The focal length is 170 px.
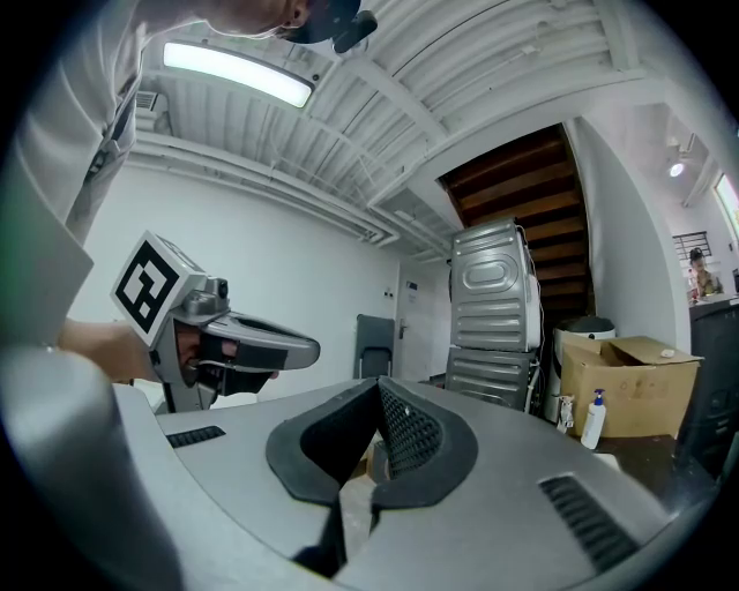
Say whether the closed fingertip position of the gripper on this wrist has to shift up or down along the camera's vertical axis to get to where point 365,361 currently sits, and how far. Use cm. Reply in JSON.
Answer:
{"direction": "down", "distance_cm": 77.4}

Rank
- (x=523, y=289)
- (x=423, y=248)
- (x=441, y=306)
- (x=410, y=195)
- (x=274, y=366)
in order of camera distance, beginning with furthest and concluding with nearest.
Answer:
(x=441, y=306), (x=423, y=248), (x=410, y=195), (x=523, y=289), (x=274, y=366)

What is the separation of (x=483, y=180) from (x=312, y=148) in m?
1.687

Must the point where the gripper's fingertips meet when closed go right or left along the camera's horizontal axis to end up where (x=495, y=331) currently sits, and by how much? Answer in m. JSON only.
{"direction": "right", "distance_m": 0.688}

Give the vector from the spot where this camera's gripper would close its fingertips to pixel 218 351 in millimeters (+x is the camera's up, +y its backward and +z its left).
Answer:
(8, -1, 117)

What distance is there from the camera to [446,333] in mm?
3549

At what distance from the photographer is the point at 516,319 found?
78.4 centimetres

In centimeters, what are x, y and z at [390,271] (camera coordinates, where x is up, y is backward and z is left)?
(36.6, -275.5, -25.2)

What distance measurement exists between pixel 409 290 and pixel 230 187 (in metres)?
2.937

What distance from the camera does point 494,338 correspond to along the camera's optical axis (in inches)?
33.75

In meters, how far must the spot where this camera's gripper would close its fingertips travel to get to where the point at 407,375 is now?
2.992

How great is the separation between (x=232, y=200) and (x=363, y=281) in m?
1.900

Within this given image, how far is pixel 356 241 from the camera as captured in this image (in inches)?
94.90

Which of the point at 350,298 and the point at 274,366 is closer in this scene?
the point at 274,366

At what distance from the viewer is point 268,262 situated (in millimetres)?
1693

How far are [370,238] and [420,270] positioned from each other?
1.284 meters

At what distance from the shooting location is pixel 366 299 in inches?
94.95

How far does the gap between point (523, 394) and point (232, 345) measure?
1137 mm

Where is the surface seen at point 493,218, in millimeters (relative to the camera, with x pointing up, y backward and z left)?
(788, -1521, -1226)

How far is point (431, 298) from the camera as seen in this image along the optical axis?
3.336 m

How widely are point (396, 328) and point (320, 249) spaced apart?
1618 millimetres

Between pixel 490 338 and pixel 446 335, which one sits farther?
pixel 446 335

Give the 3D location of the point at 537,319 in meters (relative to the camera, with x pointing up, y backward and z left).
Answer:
(-0.131, -0.733, -0.872)

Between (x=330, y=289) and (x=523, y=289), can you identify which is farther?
(x=330, y=289)

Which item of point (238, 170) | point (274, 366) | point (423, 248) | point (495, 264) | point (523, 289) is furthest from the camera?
point (423, 248)

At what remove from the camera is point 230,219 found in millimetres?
1466

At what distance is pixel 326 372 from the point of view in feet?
6.309
